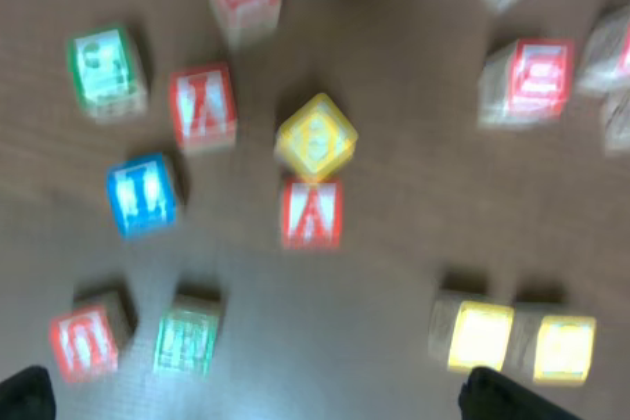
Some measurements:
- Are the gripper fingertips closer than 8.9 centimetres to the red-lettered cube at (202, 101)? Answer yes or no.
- no
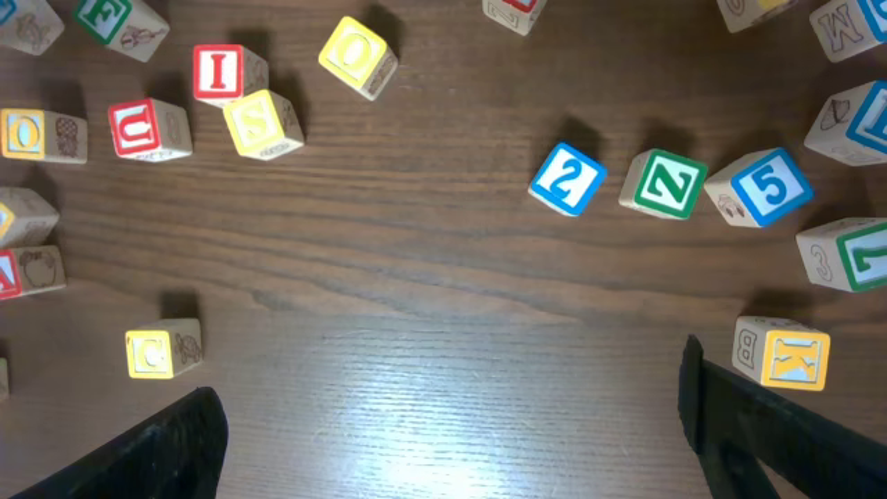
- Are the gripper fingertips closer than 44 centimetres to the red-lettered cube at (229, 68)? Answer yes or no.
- yes
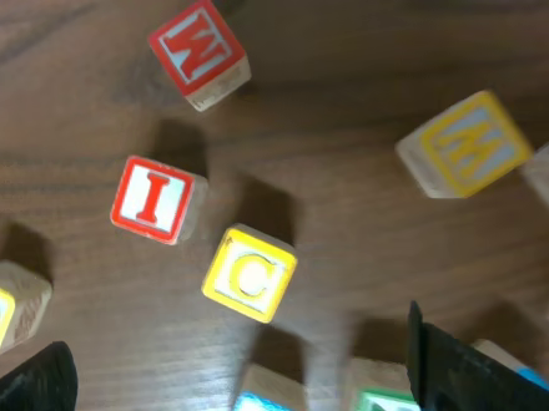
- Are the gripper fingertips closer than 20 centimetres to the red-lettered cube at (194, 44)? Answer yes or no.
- yes
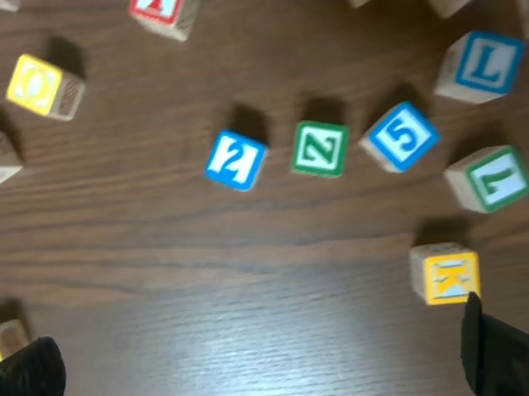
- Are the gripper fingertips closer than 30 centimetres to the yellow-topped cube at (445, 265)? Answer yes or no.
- yes
